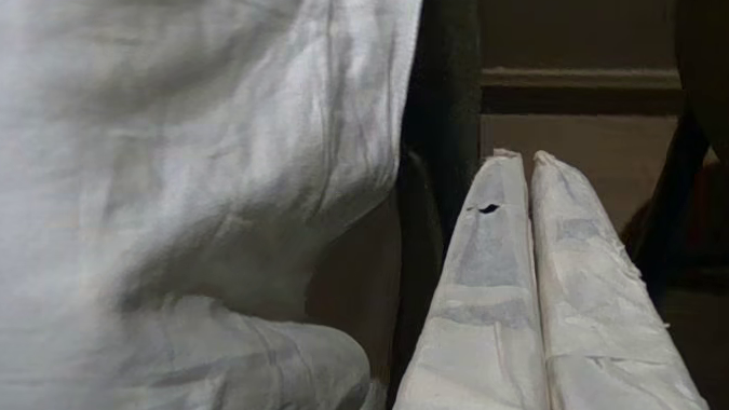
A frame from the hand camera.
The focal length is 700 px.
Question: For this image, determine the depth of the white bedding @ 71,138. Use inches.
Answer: 7.4 in.

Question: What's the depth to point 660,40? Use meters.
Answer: 0.826 m.

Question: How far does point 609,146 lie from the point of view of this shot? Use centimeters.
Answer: 88.7 cm.

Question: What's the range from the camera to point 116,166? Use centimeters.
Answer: 19.5 cm.

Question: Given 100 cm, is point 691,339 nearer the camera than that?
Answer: Yes.

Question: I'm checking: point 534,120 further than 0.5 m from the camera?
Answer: Yes.

